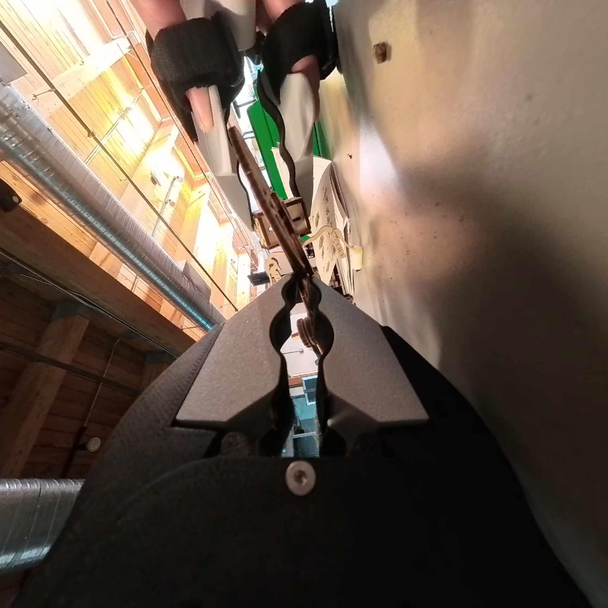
Is the green box located at (260, 131) or the wooden spoked wheel located at (263, 194) the nearer one?
wooden spoked wheel

camera to the surface at (228, 180) distance pls
(Unit: mm) Just the number.
168

From where this photo was taken, how far away is the surface at (391, 65)? (Unit: mm) Just the number.
72

what depth is the surface at (28, 78) at
(Unit: mm) Just the number.
2655

Estimate the camera's range to the surface at (350, 354). (Unit: mm) Just the number.
84

What is the distance between the camera and the surface at (1, 318)? (Unit: mm) Just the number.
2126

distance from camera to the surface at (483, 395)? (Unit: mm) Just the number.
61

If you stretched a string from the wooden spoked wheel located at (263, 194) straight to the green box located at (260, 131), how long would it be? (Unit: mm) Just the number.
337

